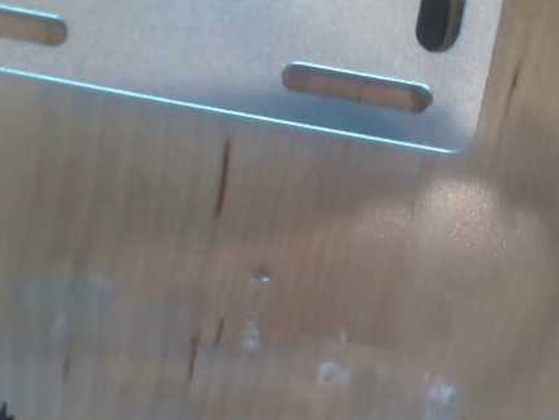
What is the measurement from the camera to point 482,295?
0.173 meters

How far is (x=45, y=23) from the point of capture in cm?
16.0

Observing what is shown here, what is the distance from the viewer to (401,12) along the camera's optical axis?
162mm

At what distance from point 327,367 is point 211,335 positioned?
0.027 m

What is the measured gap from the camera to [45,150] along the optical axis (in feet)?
0.543

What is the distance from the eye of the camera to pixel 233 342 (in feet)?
0.560

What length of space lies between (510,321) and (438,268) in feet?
0.065

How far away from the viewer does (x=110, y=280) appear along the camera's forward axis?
16.8cm

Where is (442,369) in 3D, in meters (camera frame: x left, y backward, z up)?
(-0.036, -0.174, -0.035)

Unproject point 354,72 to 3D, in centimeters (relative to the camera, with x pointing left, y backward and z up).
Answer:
(-1.5, -16.3, 2.8)

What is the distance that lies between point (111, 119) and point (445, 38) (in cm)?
7.1

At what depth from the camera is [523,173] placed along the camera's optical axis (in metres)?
0.172

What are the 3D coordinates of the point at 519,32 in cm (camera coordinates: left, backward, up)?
(-5.0, -17.0, 3.7)

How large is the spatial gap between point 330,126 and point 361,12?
0.023 m

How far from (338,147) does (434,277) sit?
3.5 cm

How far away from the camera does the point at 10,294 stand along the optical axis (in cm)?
16.8

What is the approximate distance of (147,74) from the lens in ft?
0.529
